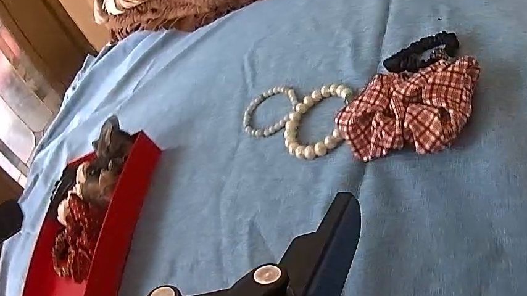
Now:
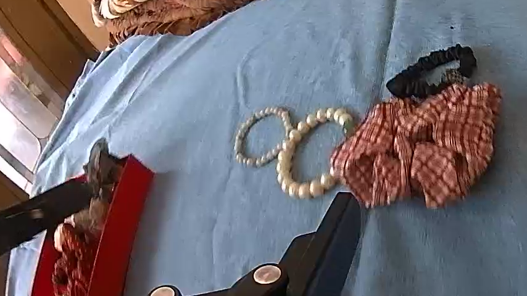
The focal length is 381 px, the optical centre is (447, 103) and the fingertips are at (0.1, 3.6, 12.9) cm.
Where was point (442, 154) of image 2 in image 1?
[430, 110]
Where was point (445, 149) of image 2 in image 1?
[432, 106]
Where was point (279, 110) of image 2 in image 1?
[286, 89]
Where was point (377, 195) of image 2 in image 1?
[374, 148]
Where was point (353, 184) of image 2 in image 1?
[354, 140]
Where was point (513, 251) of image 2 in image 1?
[489, 189]
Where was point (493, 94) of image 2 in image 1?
[472, 65]
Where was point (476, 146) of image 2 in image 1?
[457, 105]
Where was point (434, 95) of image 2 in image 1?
[423, 68]
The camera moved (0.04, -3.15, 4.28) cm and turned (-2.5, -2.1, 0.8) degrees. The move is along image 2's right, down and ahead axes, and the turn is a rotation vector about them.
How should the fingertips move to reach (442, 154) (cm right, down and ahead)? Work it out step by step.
Match in image 1: (430, 110)
Lens distortion: small
With the camera's turn undone = (430, 110) rotated by (2.5, 2.1, -0.8) degrees = (444, 94)
Parallax in y = 94 − 154 = -60 px
Pixels from centre = 94 − 103 = -9 px
Depth = (focal length × move down − pixels from centre × move ahead) / parallax = (381 × (-3.15) − (-9) × 4.28) / (-60) = (-1200.15 − (-38.52)) / (-60) = -1161.63 / (-60) = 19.4 cm
Right of the camera = (x − centre x) × depth / focal length = (442 − 447) × 19.4 / 381 = -0.3 cm
Down from the camera = (y − centre y) × depth / focal length = (154 − 103) × 19.4 / 381 = 2.6 cm
Offset = (right, down, depth) − fingertips = (-0.3, 2.6, 19.4) − (0.1, 3.6, 12.9) = (-0.4, -1.0, 6.5) cm
Is that point where the fingertips would close? no
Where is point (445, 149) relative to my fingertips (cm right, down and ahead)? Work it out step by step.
Match in image 1: (432, 106)
Lens distortion: small
With the camera's turn undone = (432, 106) rotated by (2.5, 2.1, -0.8) degrees = (446, 89)
Parallax in y = 89 − 149 = -60 px
Pixels from centre = 89 − 103 = -14 px
Depth = (focal length × move down − pixels from centre × move ahead) / parallax = (381 × (-3.15) − (-14) × 4.28) / (-60) = (-1200.15 − (-59.92)) / (-60) = -1140.23 / (-60) = 19.0 cm
Right of the camera = (x − centre x) × depth / focal length = (445 − 447) × 19.0 / 381 = -0.1 cm
Down from the camera = (y − centre y) × depth / focal length = (149 − 103) × 19.0 / 381 = 2.3 cm
Offset = (right, down, depth) − fingertips = (-0.1, 2.3, 19.0) − (0.1, 3.6, 12.9) = (-0.2, -1.3, 6.1) cm
Is that point where the fingertips would close? no
